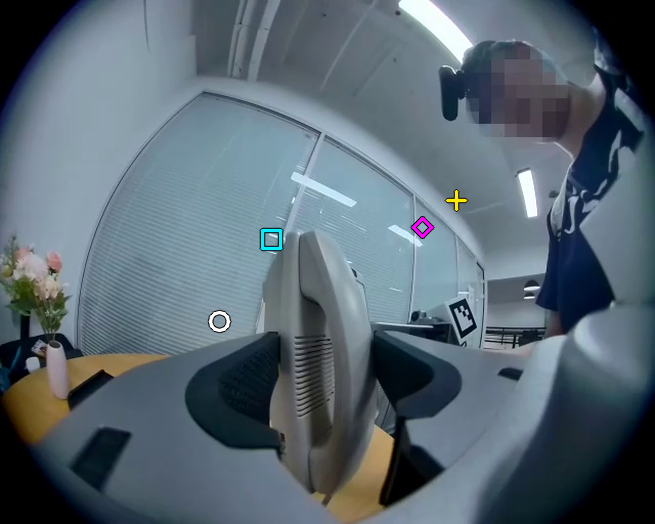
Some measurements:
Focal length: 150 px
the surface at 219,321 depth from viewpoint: 61.5 centimetres
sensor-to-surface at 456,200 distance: 216.5 centimetres
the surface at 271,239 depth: 78.4 centimetres
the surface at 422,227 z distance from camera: 142.1 centimetres
